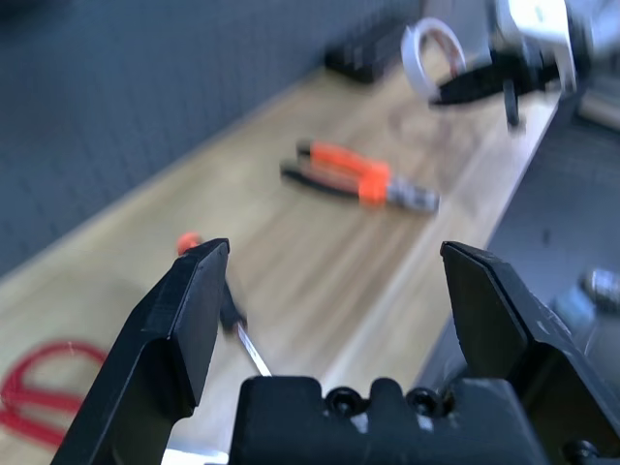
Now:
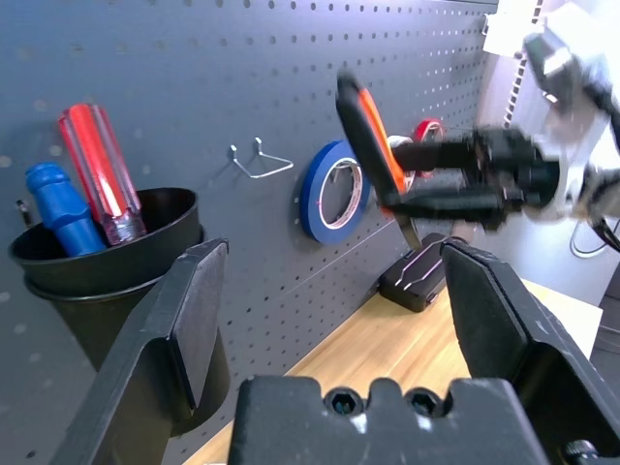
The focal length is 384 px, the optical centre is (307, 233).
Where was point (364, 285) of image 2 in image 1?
[305, 50]
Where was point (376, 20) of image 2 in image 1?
out of view
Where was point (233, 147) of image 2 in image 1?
out of view
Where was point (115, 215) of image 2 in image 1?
out of view
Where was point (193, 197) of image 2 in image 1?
out of view
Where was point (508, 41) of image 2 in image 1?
out of view
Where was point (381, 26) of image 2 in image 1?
out of view
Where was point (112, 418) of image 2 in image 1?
on the gripper
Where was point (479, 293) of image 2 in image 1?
on the gripper
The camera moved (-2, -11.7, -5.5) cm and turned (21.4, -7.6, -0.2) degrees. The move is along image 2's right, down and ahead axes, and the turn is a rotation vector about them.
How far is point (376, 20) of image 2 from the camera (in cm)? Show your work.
Match in image 1: out of view, so can't triangulate
Estimated depth ≈ 39.0 cm
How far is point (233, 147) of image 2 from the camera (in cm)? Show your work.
Match in image 1: out of view, so can't triangulate
Estimated depth ≈ 30.3 cm
